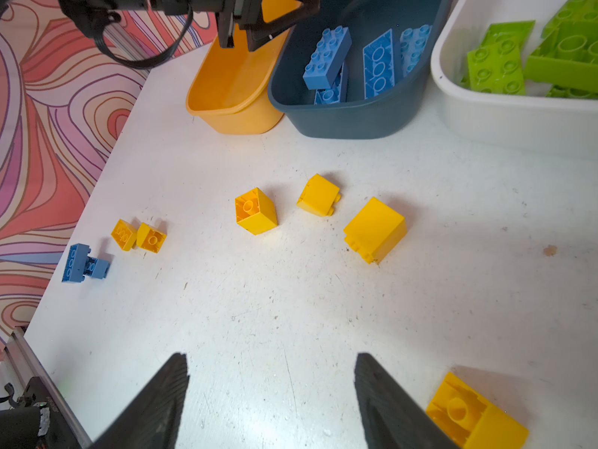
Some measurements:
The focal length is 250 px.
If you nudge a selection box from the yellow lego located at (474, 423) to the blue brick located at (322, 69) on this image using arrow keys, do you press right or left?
Left

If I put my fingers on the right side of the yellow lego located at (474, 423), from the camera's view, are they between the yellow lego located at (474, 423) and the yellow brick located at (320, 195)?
No

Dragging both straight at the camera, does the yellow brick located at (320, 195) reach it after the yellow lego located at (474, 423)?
Yes

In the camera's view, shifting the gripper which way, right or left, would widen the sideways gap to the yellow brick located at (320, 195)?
Left

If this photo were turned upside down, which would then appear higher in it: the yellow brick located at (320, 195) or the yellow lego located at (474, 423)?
The yellow lego

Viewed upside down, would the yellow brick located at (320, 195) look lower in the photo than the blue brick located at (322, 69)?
No

